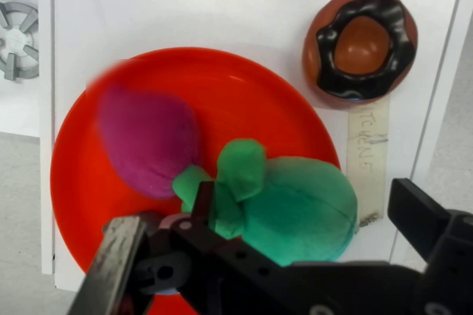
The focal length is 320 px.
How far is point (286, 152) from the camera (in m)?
0.211
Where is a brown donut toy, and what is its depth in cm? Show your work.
Location: (359, 47)
Opposite edges: (303, 52), (415, 52)
Size in the image = 415 − 303 = 112 px
Physical size ≈ 5.8 cm
Depth = focal length × physical size ÷ size in the image = 320 × 5.8 ÷ 112 = 16.6 cm
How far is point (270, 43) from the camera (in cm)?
20.1
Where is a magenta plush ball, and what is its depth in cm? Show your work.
Location: (152, 140)
Opposite edges: (98, 134), (201, 153)
Size in the image = √((201 − 98)² + (153 − 134)²) = 105 px
Physical size ≈ 5.9 cm
Depth = focal length × physical size ÷ size in the image = 320 × 5.9 ÷ 105 = 18.0 cm
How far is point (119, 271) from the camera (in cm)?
9.0
